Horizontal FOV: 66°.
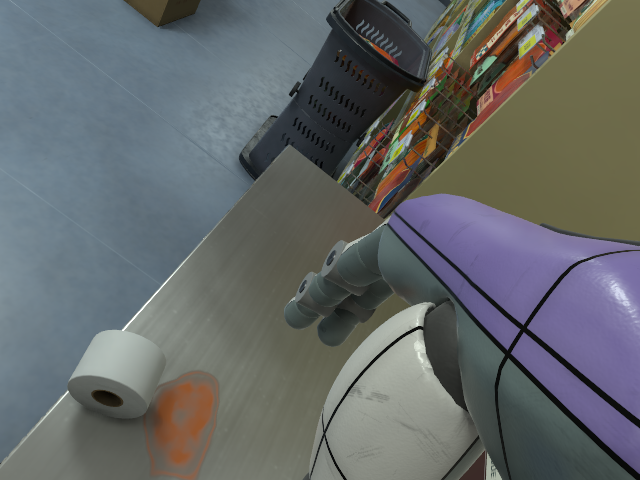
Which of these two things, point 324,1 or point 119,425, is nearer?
point 119,425

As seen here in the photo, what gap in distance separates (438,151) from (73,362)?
3.666 ft

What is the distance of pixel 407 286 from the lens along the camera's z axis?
0.114m

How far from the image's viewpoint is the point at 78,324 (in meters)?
1.357

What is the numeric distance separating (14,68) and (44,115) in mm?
236

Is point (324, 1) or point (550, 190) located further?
point (324, 1)

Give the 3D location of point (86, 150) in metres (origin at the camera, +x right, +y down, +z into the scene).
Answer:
(-0.829, -0.318, 1.737)

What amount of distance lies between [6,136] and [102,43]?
76.2cm

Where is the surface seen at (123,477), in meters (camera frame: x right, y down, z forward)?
(-0.151, 0.183, 0.377)

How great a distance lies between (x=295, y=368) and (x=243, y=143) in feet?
6.138

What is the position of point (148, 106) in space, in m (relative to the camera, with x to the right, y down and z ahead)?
(-0.722, -0.562, 2.060)

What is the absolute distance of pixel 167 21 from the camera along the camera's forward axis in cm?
250.5

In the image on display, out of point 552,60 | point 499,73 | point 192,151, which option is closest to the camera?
point 552,60

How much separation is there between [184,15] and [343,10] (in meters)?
1.211

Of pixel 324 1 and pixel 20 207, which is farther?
pixel 324 1

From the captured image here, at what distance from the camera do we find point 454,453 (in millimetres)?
86

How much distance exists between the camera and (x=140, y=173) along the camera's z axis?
5.949 feet

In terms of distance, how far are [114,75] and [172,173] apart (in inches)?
21.40

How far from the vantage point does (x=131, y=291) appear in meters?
1.506

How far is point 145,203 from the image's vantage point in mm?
1742

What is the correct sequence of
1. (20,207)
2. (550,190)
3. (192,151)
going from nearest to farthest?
(550,190), (20,207), (192,151)

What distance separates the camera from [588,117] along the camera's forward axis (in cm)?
69.4

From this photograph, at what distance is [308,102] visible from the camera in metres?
1.936
